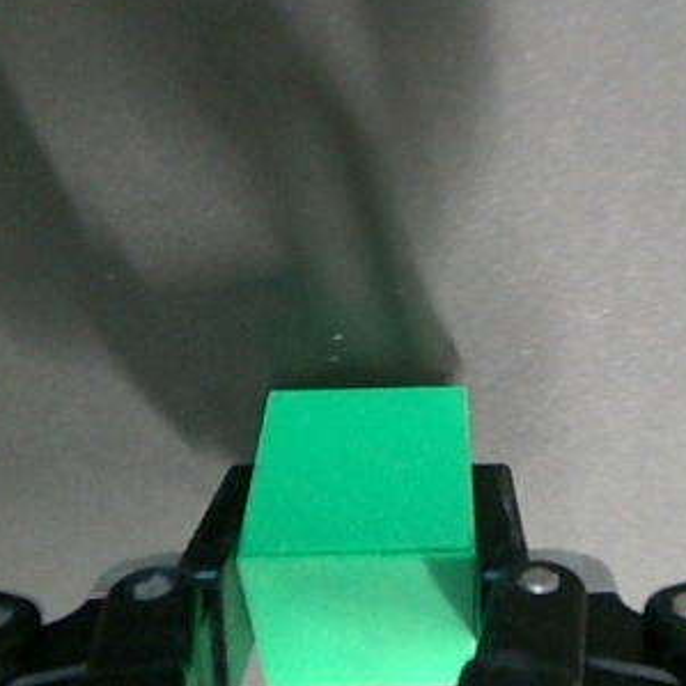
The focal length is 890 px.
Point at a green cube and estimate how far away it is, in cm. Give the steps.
Location: (361, 535)
Edge pixels: (239, 541), (476, 537)
Span in the image = sqrt((476 - 239)^2 + (541 - 537)^2) = 237 px
Physical span ≈ 3.4 cm
Distance from the camera = focal length * physical span / span in the image = 890 * 3.4 / 237 = 12.8 cm
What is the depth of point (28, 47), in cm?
11.8
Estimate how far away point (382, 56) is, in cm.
12.5
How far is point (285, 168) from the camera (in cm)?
13.3
